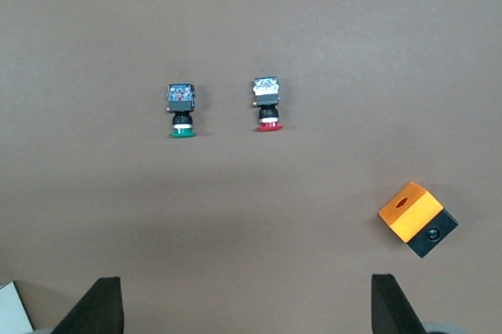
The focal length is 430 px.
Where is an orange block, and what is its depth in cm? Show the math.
Position in the image: (412, 208)
Edge pixels: (391, 228), (429, 192)
Size in pixels = √((429 − 391)² + (228 − 192)²) = 52 px
Actual size ≈ 7.2 cm
Distance = focal length × actual size / size in pixels = 430 × 7.2 / 52 = 59.5 cm
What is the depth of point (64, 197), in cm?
66.8
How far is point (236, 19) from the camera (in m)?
0.640
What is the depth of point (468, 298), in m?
0.663
